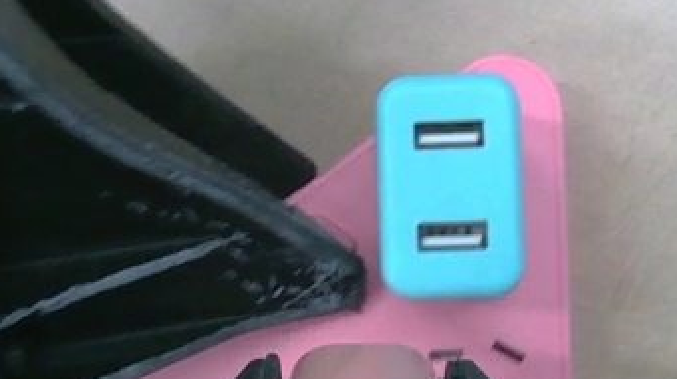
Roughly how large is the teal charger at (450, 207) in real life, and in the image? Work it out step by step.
Actual size ≈ 4.0 cm
Endpoints: (446, 77), (454, 299)
Apparent size = √((454 - 446)² + (299 - 77)²) = 222 px
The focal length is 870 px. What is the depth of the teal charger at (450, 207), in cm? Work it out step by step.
Distance from the camera = focal length × actual size / apparent size = 870 × 4.0 / 222 = 15.7 cm
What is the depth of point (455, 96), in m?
0.153
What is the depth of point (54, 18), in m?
0.182
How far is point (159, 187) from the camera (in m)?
0.159
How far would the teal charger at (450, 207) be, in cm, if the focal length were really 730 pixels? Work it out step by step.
Distance from the camera = focal length × actual size / apparent size = 730 × 4.0 / 222 = 13.2 cm
